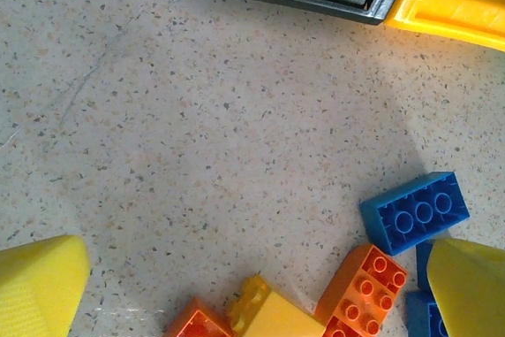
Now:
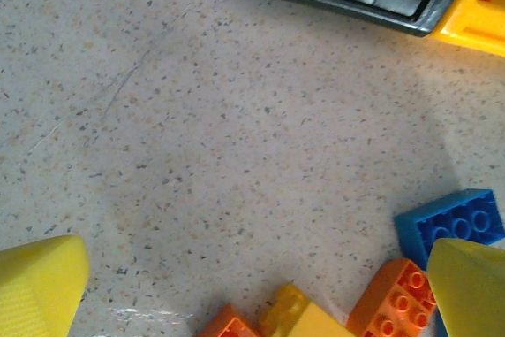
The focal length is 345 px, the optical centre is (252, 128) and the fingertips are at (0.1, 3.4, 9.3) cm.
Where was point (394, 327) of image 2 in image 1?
[359, 311]
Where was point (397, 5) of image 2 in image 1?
out of view
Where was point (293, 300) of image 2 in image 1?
[255, 290]
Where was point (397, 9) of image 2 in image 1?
out of view
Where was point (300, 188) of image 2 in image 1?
[263, 181]
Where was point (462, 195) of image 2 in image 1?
[425, 179]
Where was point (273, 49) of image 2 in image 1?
[230, 46]
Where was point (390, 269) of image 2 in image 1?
[356, 255]
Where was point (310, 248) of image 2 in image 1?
[275, 239]
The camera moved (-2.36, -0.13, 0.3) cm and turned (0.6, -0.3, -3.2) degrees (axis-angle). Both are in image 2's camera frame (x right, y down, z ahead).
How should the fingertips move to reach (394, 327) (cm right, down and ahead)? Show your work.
In image 1: (359, 311)
Lens distortion: small
Without the rotation = (359, 311) rotated by (-0.6, 0.3, 3.2) degrees = (351, 322)
Disparity in x = 351 − 394 = -43 px
Pixels from centre = 351 − 252 = 99 px
Depth = (focal length × move right − pixels from centre × move ahead) / disparity = (345 × (-2.36) − 99 × 0.3) / (-43) = (-814.2 − 29.7) / (-43) = -843.9 / (-43) = 19.6 cm
Right of the camera ≈ 8.2 cm
Down from the camera ≈ 11.5 cm
From the fingertips = (right, down, depth) − fingertips = (8.2, 11.5, 19.6) − (0.1, 3.4, 9.3) = (8.1, 8.1, 10.3) cm
Between the fingers? no
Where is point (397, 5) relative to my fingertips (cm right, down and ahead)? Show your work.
In image 1: out of view, so can't triangulate
Depth by eye ≈ 20.4 cm
Right of the camera = (x − centre x) × depth / focal length = (397 − 252) × 20.4 / 345 = 8.6 cm
Down from the camera = (y − centre y) × depth / focal length = (5 − 128) × 20.4 / 345 = -7.3 cm
From the fingertips = (right, down, depth) − fingertips = (8.6, -7.3, 20.4) − (0.1, 3.4, 9.3) = (8.5, -10.7, 11.1) cm
Between the fingers? no
